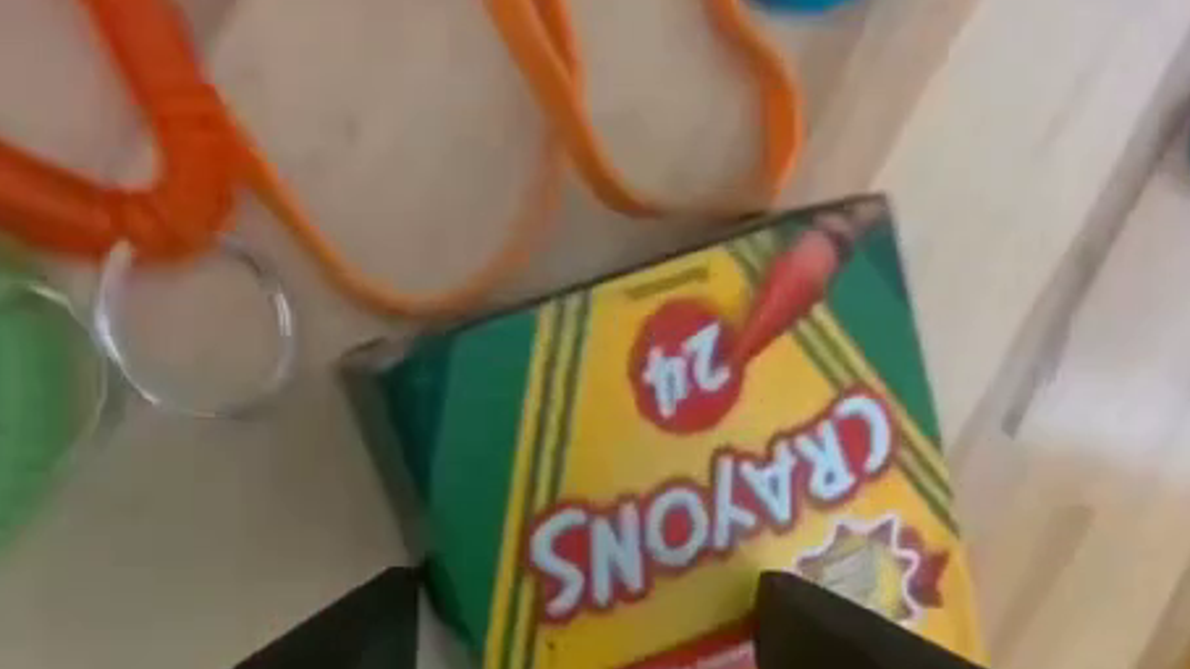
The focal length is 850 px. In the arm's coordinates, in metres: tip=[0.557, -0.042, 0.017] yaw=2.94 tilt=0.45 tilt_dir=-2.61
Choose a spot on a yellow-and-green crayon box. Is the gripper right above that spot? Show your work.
Yellow-and-green crayon box: at (653, 436)
Spot straight below the gripper: (605, 601)
Gap right in the image ~ 0.002 m
Gap up in the image ~ 0.022 m
Image right, in the arm's axes = (cos(yaw), sin(yaw)) = (cos(2.94), sin(2.94)) = (-0.980, 0.200)
Image up, in the arm's axes = (-sin(yaw), cos(yaw)) = (-0.200, -0.980)
Move = gap right * image right + gap up * image up = 0.002 * (-0.980, 0.200) + 0.022 * (-0.200, -0.980) = (-0.006, -0.021) m
Goal = tip + move = (0.557, -0.042) + (-0.006, -0.021) = (0.551, -0.063) m
Length of the move = sqrt((-0.006)**2 + (-0.021)**2) = 0.022 m
Lined up (within 0.02 m)? 0.022 >= 0.02, so no
